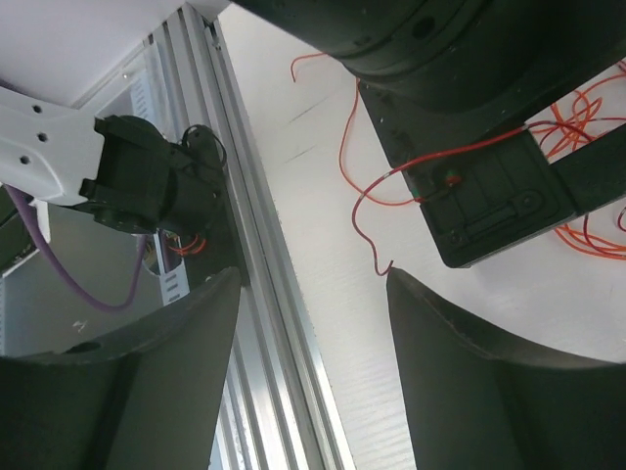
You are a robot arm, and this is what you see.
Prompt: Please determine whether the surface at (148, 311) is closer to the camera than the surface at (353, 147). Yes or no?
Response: no

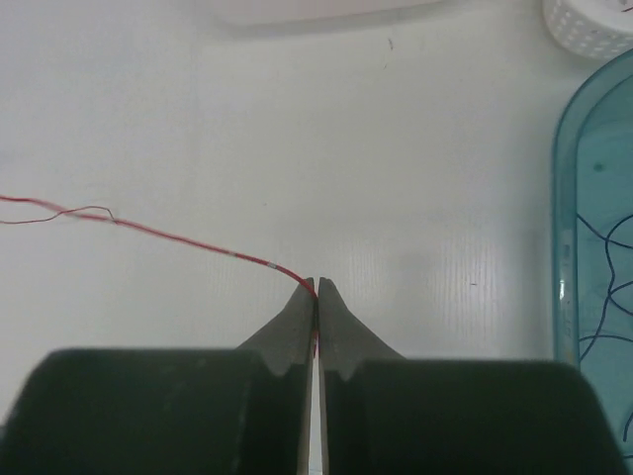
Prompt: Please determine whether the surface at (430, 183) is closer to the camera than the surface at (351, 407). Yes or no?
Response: no

